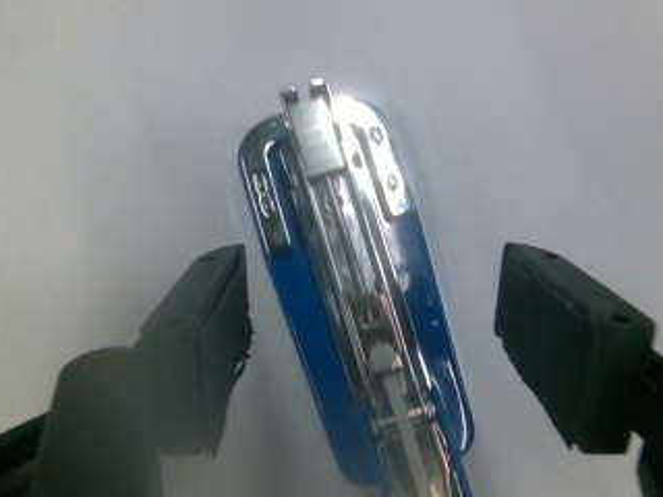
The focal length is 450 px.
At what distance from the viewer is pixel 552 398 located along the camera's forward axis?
3.18 inches

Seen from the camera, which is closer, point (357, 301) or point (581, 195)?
point (357, 301)

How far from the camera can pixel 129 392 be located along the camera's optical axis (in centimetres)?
6.1

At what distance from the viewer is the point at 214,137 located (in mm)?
173

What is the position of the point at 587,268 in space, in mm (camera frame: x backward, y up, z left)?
(-167, -7, -95)

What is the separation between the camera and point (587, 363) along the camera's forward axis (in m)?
0.070

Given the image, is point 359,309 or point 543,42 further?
point 543,42

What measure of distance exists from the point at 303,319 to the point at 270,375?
0.087ft

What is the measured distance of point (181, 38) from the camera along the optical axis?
0.178 meters

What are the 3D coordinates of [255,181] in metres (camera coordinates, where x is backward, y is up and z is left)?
(-0.155, 0.023, 0.026)

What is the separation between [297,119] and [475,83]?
79mm

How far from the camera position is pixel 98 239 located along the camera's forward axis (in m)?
0.169

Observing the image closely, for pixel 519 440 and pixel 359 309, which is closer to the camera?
pixel 359 309

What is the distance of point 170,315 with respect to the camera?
0.073 metres

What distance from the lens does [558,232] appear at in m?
0.168

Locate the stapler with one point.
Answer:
(351, 311)

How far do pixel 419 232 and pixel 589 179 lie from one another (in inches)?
2.85

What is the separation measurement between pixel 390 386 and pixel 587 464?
0.086m
